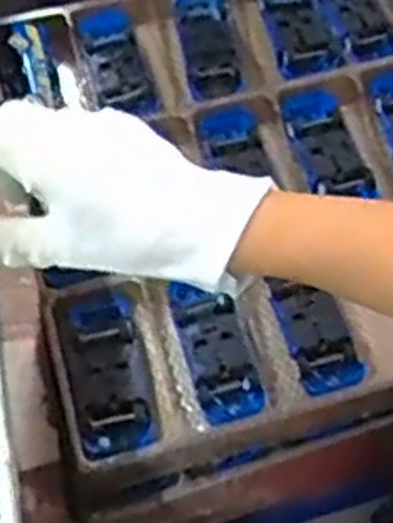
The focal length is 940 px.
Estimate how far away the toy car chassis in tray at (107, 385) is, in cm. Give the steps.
Opposite edges: (91, 292), (125, 454)
Real span ≈ 13.2 cm
Span in pixels = √((125 - 91)² + (454 - 292)²) = 166 px
Depth = focal length × real span / span in pixels = 940 × 13.2 / 166 = 74.7 cm
